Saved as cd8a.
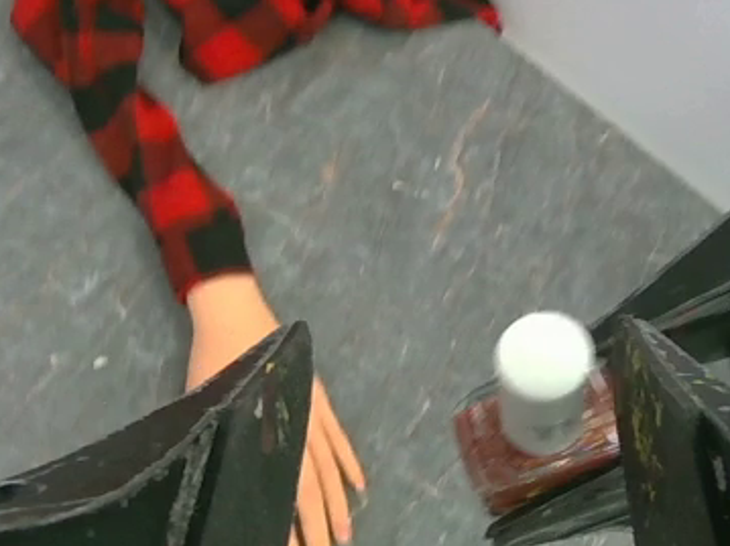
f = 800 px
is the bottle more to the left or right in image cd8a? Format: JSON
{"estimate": "right"}

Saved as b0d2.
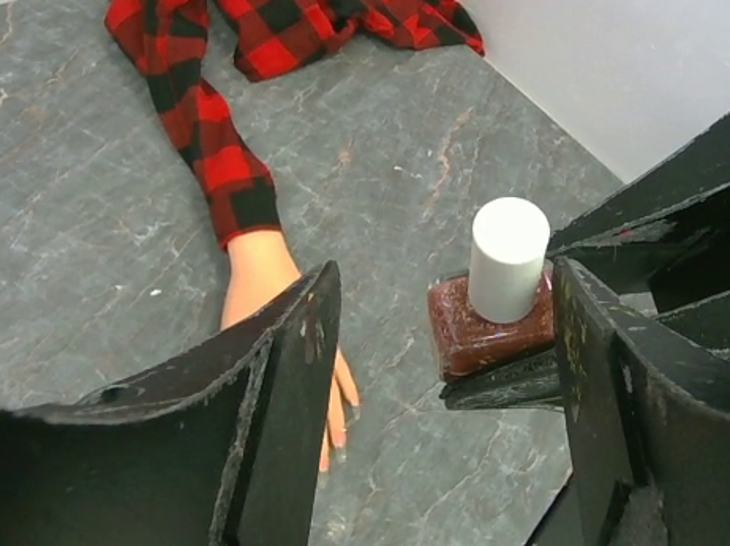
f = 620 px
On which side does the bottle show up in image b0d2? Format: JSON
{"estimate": "right"}

